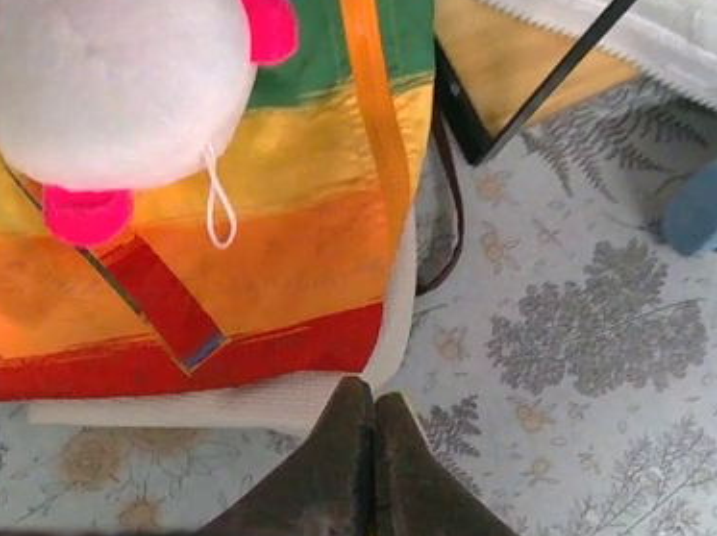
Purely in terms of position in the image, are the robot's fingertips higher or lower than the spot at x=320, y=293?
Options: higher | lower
lower

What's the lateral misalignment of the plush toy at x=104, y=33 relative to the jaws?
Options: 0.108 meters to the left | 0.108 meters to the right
0.108 meters to the left

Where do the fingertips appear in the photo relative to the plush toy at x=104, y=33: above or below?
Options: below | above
below

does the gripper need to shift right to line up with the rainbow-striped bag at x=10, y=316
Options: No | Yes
No

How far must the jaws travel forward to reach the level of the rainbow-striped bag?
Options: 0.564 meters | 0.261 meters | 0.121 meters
0.121 meters

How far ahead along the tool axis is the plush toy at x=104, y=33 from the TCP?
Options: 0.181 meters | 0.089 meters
0.181 meters

